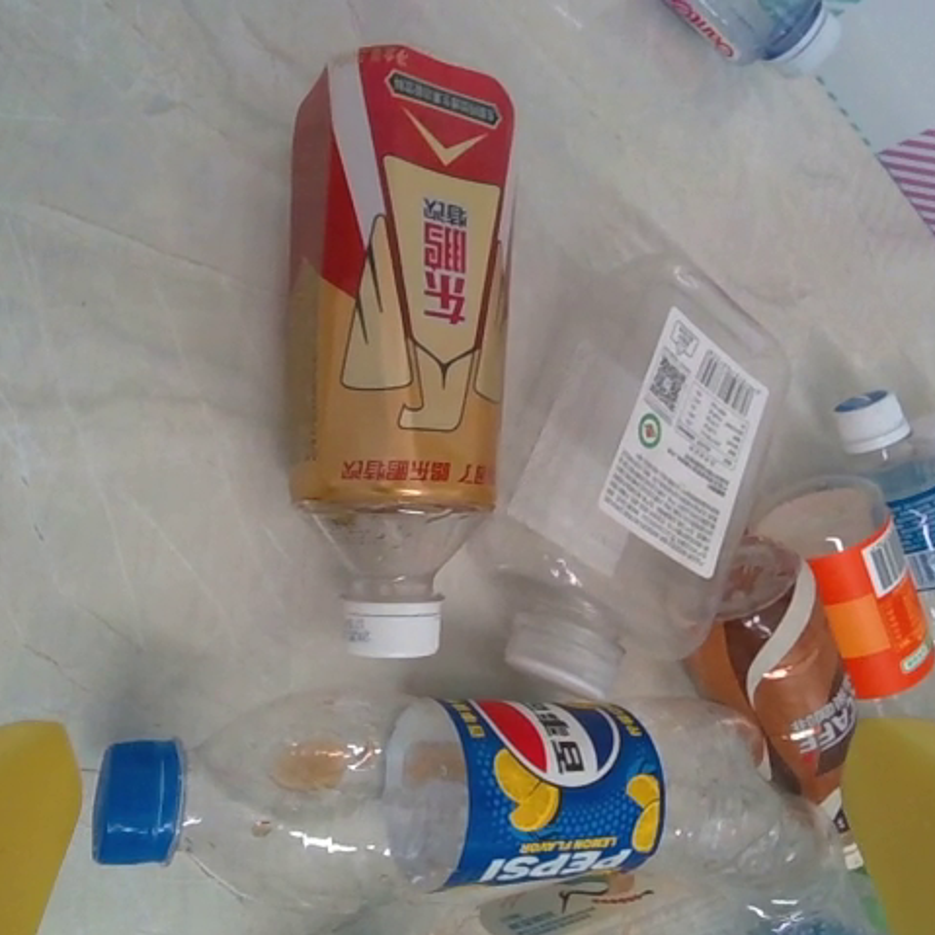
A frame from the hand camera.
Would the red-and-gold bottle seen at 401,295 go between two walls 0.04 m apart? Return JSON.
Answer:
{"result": false}
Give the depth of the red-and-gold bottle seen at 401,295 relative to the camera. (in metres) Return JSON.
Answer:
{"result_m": 0.216}
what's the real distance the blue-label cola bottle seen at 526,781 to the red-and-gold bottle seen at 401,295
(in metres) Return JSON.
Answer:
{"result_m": 0.148}
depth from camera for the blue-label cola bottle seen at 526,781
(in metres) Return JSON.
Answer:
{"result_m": 0.229}
